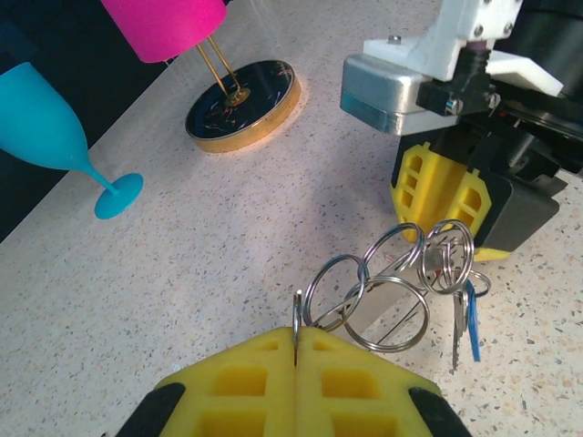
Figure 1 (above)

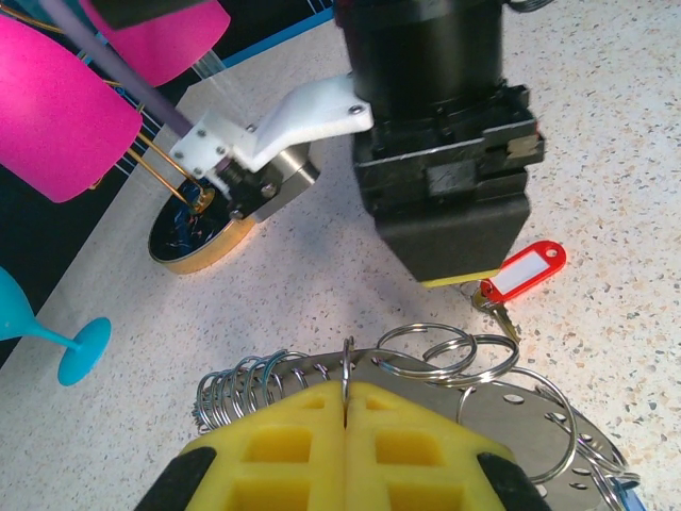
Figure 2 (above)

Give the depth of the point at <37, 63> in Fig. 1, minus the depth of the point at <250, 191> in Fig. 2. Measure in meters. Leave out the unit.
0.346
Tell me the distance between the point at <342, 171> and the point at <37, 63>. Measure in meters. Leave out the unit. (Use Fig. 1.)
0.494
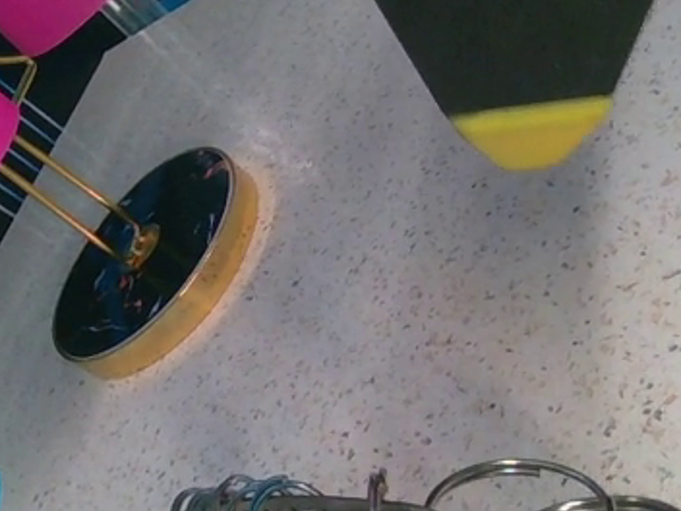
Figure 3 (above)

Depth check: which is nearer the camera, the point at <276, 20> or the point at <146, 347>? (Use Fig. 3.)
point at <146, 347>
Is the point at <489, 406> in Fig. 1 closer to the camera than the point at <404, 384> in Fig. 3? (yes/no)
Yes.
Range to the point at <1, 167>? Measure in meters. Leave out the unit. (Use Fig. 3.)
0.358
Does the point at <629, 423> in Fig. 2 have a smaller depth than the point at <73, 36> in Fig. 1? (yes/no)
Yes.
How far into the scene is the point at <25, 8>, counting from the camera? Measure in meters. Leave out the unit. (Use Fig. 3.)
0.320
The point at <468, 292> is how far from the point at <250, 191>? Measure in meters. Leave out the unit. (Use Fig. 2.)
0.141
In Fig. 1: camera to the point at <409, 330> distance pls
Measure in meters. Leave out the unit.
0.221
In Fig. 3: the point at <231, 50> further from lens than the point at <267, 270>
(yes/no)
Yes.
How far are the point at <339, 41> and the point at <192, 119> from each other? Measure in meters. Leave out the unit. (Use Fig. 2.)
0.274
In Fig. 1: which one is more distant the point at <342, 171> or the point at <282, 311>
point at <342, 171>
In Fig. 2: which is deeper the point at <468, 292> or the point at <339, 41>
point at <339, 41>
